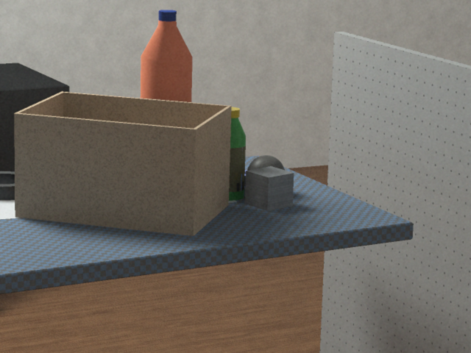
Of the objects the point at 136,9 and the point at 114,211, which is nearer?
the point at 114,211

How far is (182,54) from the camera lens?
2582 mm

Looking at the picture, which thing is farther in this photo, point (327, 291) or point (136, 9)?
point (136, 9)

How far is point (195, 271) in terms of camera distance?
520.7 cm

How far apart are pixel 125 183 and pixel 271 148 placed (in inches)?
167.14

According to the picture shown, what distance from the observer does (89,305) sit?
482.5 cm

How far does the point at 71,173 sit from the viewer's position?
7.941 ft

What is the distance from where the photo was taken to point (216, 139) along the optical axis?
97.11 inches

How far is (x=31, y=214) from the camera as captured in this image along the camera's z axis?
8.056ft

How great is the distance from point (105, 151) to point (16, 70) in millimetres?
3125

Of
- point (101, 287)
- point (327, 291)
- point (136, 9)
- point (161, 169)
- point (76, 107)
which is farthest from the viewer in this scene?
point (136, 9)

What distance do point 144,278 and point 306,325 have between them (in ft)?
2.206

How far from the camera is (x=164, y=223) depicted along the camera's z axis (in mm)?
2397

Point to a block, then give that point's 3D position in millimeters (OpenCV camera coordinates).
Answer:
(268, 188), at (55, 20, 2540)

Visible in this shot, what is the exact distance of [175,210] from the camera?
2387mm

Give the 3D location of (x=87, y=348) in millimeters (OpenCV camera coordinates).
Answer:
(-428, 499, 4455)

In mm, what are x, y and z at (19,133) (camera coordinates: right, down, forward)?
(-342, -68, 2429)

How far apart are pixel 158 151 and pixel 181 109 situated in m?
0.199
